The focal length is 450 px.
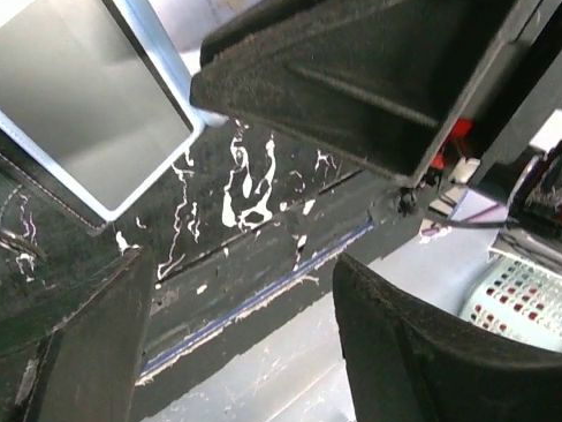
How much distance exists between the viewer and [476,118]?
0.145 m

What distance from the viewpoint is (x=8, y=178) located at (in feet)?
0.536

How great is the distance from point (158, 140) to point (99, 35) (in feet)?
0.171

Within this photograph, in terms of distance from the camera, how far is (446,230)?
551 millimetres

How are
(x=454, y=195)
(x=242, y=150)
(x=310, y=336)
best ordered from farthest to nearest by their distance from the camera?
(x=454, y=195) → (x=310, y=336) → (x=242, y=150)

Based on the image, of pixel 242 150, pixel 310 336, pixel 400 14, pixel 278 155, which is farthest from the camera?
pixel 310 336

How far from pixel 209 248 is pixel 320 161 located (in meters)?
0.095

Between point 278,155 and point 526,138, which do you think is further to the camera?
point 278,155

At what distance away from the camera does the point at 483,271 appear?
2.650 feet

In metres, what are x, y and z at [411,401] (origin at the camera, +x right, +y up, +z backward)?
(0.023, -0.033, -0.081)

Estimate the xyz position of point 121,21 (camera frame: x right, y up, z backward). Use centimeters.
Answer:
(-5.7, 6.8, -15.6)

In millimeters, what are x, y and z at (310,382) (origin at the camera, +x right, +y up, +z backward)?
(32, -188, -505)

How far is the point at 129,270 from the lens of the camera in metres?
0.120

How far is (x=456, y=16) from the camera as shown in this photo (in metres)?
0.122

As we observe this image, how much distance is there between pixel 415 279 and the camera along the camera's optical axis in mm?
573

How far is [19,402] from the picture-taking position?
6.2 cm

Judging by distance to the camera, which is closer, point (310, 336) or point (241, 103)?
point (241, 103)

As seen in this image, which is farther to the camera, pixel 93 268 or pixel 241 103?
pixel 93 268

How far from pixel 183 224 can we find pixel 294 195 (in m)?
0.087

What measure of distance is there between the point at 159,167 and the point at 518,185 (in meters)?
0.332

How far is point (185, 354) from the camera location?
307 mm

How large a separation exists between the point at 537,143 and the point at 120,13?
16.32 inches

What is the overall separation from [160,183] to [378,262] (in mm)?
295
